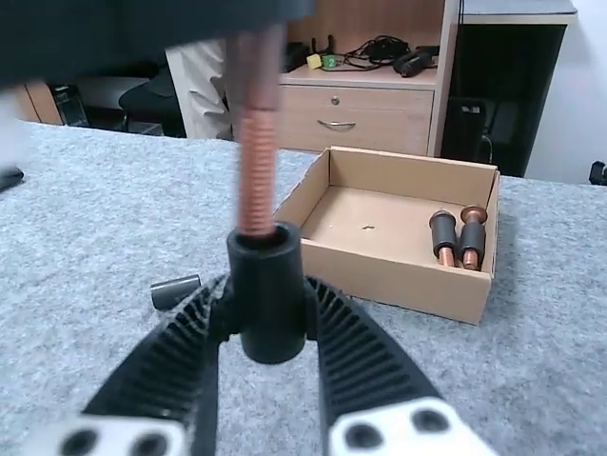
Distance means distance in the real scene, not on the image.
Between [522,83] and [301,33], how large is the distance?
2.423 feet

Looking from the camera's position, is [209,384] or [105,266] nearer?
[209,384]

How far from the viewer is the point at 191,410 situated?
8.2 centimetres

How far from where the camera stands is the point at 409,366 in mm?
93

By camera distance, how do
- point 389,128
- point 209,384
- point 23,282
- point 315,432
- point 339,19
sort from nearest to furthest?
point 209,384 → point 315,432 → point 23,282 → point 389,128 → point 339,19

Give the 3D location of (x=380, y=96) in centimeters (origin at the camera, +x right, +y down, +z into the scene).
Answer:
(19.9, -34.2, 112.2)

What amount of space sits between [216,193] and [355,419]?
370 mm

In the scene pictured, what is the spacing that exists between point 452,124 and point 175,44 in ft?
5.21

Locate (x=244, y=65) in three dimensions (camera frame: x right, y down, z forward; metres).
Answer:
(-0.013, -0.037, 0.098)

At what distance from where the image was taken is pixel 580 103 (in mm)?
1386

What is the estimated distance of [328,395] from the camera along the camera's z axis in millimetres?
88

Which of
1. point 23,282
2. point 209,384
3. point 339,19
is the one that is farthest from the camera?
point 339,19

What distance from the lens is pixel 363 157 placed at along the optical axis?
408mm

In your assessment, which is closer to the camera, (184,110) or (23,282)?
(23,282)

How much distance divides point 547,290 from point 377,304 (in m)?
0.12

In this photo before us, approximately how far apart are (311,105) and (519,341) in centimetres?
101.9

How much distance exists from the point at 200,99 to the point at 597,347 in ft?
3.77

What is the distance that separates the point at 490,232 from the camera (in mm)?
314

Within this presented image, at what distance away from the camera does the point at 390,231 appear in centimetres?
36.5

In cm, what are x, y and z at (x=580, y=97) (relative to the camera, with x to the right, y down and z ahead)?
(88.2, -41.5, 137.8)

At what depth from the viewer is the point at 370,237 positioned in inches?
14.19

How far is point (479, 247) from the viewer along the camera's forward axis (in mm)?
313

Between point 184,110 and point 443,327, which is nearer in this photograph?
point 443,327
